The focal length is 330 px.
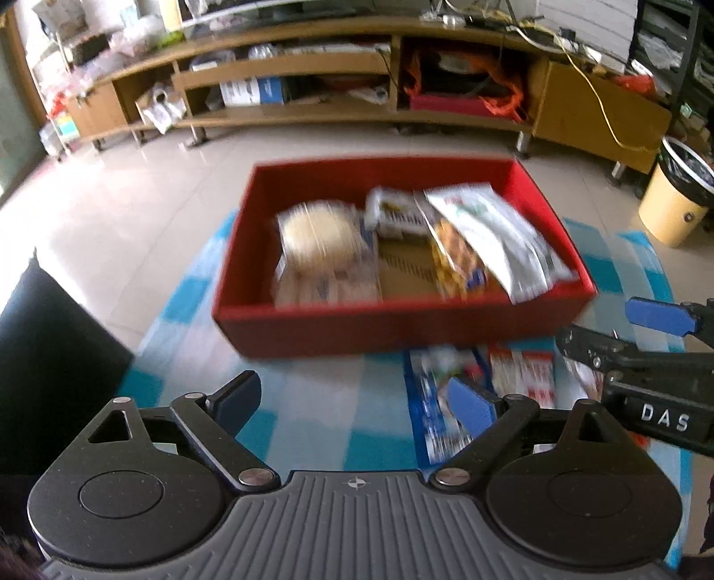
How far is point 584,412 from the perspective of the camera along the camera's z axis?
0.253 feet

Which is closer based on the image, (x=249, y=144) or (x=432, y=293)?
(x=432, y=293)

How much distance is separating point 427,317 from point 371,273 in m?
0.079

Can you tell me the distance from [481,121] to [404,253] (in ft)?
2.378

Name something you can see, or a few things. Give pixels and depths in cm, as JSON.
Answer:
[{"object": "round pale bun", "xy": [319, 238], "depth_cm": 24.9}, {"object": "blue-edged packet", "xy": [428, 401], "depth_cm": 22.5}, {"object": "red box", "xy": [401, 325], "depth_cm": 22.3}, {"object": "small striped packet", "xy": [395, 214], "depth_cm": 31.6}]

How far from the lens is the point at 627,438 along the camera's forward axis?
6.1cm

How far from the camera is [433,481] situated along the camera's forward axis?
0.060 m

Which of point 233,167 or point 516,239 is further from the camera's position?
point 233,167

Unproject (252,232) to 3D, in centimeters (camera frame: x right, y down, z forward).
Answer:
(-9.1, -6.0, 28.1)

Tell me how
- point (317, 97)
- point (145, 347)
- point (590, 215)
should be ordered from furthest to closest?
1. point (317, 97)
2. point (590, 215)
3. point (145, 347)

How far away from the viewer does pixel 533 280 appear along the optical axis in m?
0.213

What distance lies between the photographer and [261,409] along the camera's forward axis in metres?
0.240

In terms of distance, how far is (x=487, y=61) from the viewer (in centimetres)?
68.8

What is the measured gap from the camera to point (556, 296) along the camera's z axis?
0.206m

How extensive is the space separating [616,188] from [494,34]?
65.7 centimetres

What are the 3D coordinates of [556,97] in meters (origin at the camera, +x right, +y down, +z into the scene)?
(0.524, -0.533, 0.635)

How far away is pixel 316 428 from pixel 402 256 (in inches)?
6.96

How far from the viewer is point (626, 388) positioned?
0.082 metres
